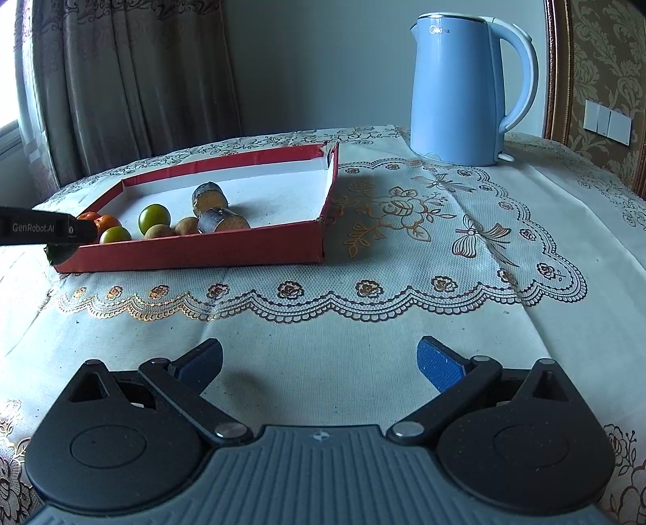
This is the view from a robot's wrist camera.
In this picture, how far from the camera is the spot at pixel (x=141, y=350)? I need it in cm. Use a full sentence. Seen from the camera, the spot at pixel (x=141, y=350) lies at a depth of 16.7 cm.
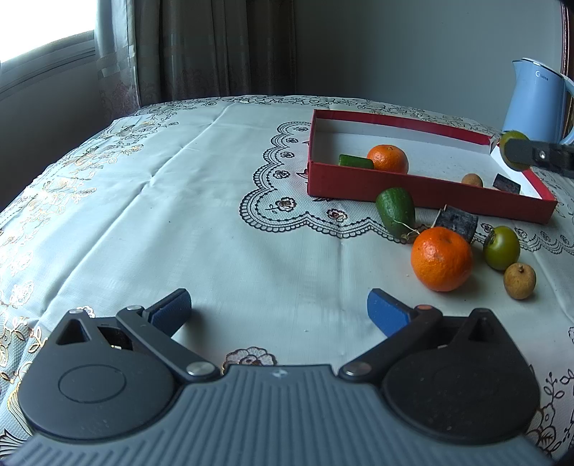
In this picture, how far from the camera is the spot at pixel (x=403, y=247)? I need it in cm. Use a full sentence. Seen from the camera, the spot at pixel (x=403, y=247) lies at a depth of 19.0 cm.
